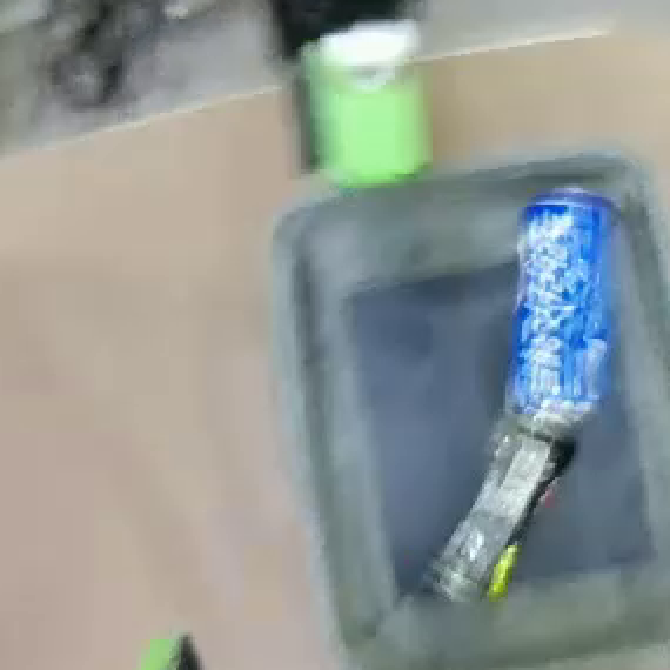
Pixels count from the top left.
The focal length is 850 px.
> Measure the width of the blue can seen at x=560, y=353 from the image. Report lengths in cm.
Approximately 5.4 centimeters.
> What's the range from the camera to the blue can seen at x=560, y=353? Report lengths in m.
Maybe 0.473 meters.
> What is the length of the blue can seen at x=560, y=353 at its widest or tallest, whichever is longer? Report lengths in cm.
Estimated 14.2 centimeters.
